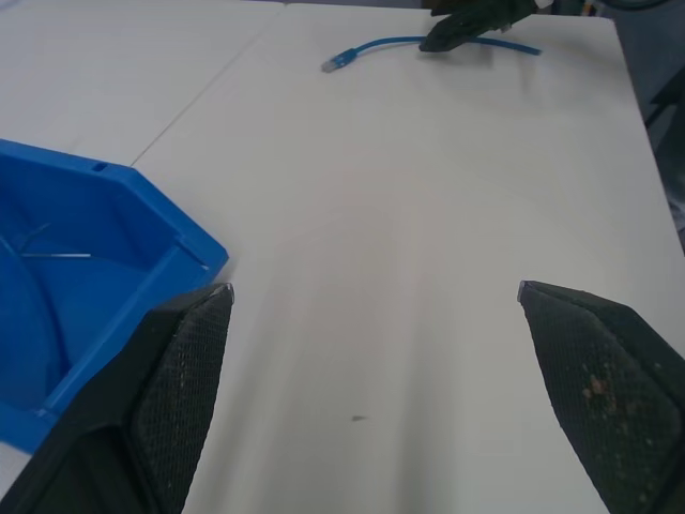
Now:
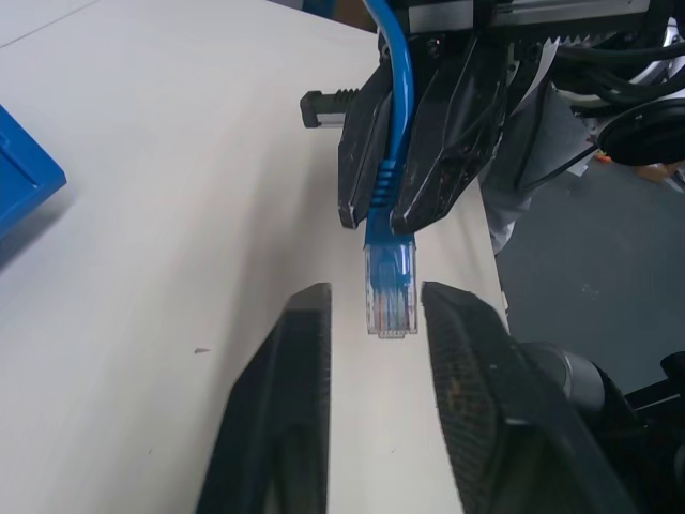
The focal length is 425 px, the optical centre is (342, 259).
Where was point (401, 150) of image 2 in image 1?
moved
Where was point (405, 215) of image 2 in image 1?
moved
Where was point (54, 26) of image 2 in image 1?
[208, 92]
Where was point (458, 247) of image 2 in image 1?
[629, 264]
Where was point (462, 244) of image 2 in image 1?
[634, 260]
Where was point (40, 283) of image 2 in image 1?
hidden
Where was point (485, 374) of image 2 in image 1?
on the gripper
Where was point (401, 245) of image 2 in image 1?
moved
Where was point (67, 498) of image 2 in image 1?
out of view
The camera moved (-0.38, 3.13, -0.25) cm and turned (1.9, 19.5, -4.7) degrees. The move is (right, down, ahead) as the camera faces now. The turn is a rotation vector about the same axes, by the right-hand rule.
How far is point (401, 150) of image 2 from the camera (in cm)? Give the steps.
In image 1: it moved, so can't triangulate
Depth by eye ≈ 10.0 cm
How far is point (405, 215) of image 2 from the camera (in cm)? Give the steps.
In image 1: it moved, so can't triangulate
Depth by eye ≈ 9.0 cm
